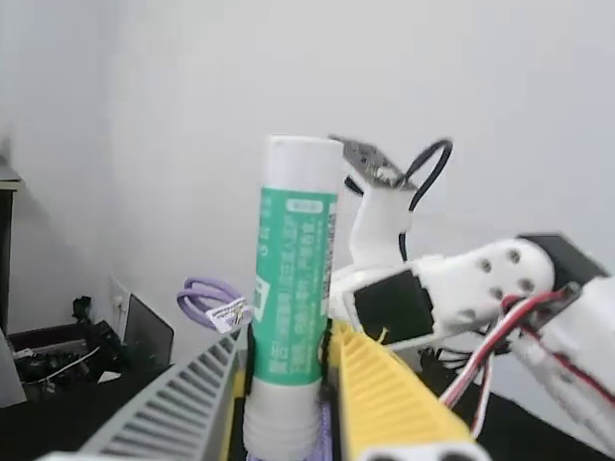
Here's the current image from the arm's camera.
<question>Tell me which of point x=181, y=440 and point x=46, y=425 is more distant from the lens. Answer in a sentence.</question>
<answer>Of point x=181, y=440 and point x=46, y=425, the one farther from the camera is point x=46, y=425.</answer>
<question>Tell me which of point x=294, y=422 and point x=10, y=422 is more distant from the lens. Answer in a sentence.</question>
<answer>Of point x=294, y=422 and point x=10, y=422, the one farther from the camera is point x=10, y=422.</answer>
<question>Tell me which of point x=393, y=428 and point x=297, y=336 is more distant from the lens. Answer in a sentence.</question>
<answer>Of point x=393, y=428 and point x=297, y=336, the one farther from the camera is point x=297, y=336.</answer>
<question>How far into the scene is point x=398, y=405, counting from the camera? Answer in a sentence.</question>
<answer>The distance from the camera to point x=398, y=405 is 104 millimeters.</answer>
<question>Point x=181, y=440 is how far from point x=297, y=336? Answer in a sentence.</question>
<answer>Taking depth into account, point x=297, y=336 and point x=181, y=440 are 52 millimeters apart.</answer>
<question>Not the pixel distance, the real one: how far is point x=46, y=425 from point x=393, y=428? Answer in a sentence.</question>
<answer>Measured point to point, point x=46, y=425 and point x=393, y=428 are 452 millimeters apart.</answer>
